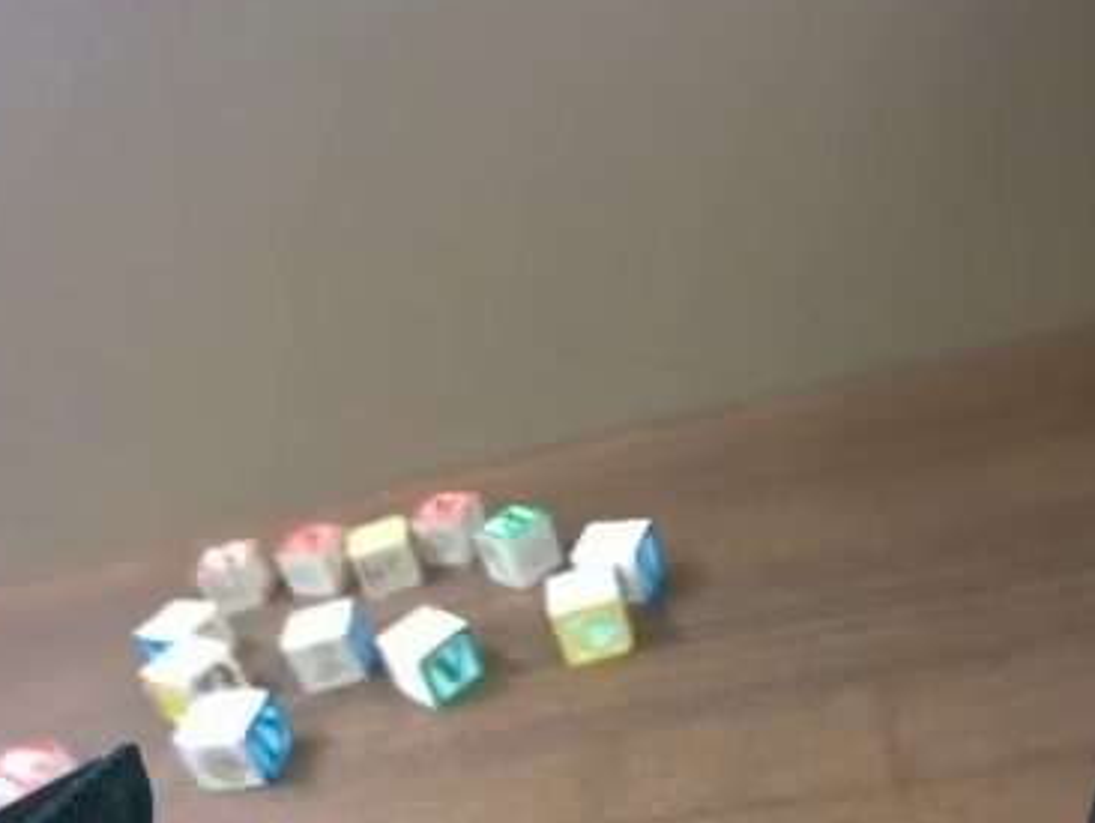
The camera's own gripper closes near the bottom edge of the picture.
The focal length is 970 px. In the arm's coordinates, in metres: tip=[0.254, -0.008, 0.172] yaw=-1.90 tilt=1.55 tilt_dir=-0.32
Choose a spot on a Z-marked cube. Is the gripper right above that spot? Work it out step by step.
Z-marked cube: pixel (231, 737)
Where the gripper would land: below the picture
Gap right in the picture ≈ -0.210 m
Gap up in the picture ≈ 0.236 m
Picture right, in the arm's axes = (cos(yaw), sin(yaw)) = (cos(-1.90), sin(-1.90)) = (-0.323, -0.946)
Picture up, in the arm's axes = (-sin(yaw), cos(yaw)) = (0.946, -0.323)
Move = gap right × picture right + gap up × picture up = -0.210 × (-0.323, -0.946) + 0.236 × (0.946, -0.323) = (0.291, 0.122) m
Target = tip + move = (0.254, -0.008) + (0.291, 0.122) = (0.545, 0.114) m
Distance to move = √(0.291² + 0.122²) = 0.316 m
Lined up (within 0.02 m)? 0.316 ≥ 0.02, so no
